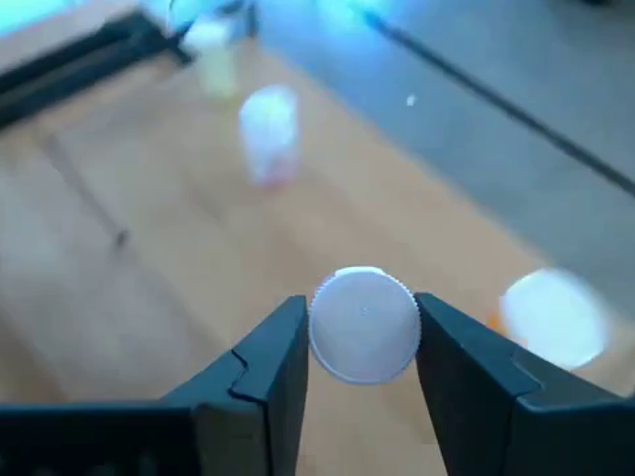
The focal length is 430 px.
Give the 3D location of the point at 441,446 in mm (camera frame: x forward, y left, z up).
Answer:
(85, -25, -42)

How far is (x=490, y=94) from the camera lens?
181.5 cm

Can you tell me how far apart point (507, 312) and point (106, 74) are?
22.97 inches

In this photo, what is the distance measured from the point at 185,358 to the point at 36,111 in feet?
1.265

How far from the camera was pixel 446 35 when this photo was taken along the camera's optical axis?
2015 millimetres

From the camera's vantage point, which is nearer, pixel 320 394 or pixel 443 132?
pixel 320 394

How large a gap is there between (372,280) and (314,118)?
0.893ft

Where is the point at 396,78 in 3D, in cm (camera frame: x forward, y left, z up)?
(185.1, -34.3, 69.3)

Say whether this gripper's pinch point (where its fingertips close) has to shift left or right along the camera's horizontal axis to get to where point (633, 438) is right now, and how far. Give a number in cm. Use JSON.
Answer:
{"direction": "right", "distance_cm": 1.7}

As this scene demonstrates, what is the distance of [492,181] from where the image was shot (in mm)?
1575

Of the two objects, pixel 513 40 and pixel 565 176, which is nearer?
pixel 565 176

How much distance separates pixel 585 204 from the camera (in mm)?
1535

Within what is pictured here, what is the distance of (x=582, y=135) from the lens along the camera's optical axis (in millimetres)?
1710

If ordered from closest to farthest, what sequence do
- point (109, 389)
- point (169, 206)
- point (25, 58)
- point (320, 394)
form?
point (320, 394)
point (169, 206)
point (109, 389)
point (25, 58)

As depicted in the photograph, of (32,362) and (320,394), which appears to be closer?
(320,394)

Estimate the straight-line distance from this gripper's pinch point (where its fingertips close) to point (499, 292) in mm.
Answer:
195

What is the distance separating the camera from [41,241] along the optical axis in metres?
0.449

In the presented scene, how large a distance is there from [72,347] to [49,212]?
0.529ft

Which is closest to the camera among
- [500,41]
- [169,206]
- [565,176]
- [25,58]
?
[169,206]

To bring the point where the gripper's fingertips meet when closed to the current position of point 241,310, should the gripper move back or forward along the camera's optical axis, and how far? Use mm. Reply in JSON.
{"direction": "forward", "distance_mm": 154}

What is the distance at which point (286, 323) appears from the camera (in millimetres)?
86

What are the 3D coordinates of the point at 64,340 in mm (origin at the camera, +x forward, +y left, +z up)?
(397, 235, -95)

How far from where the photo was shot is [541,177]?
1592 millimetres

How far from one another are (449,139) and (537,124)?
1.305ft

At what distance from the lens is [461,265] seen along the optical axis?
28.3 cm

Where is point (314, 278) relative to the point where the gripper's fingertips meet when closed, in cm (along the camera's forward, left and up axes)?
(16.7, 1.5, -0.7)

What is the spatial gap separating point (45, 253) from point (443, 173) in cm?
139.3
